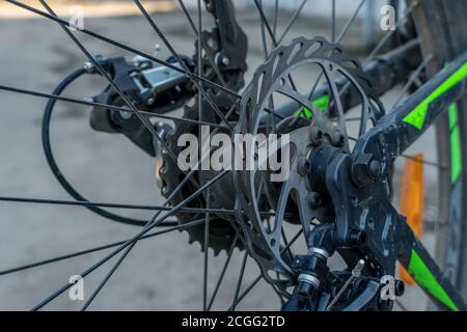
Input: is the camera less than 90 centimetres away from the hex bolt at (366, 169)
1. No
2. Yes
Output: 2
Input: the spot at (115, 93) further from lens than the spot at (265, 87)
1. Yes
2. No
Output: 1
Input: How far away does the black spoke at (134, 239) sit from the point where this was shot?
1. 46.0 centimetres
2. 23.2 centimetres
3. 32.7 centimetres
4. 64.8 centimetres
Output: 4
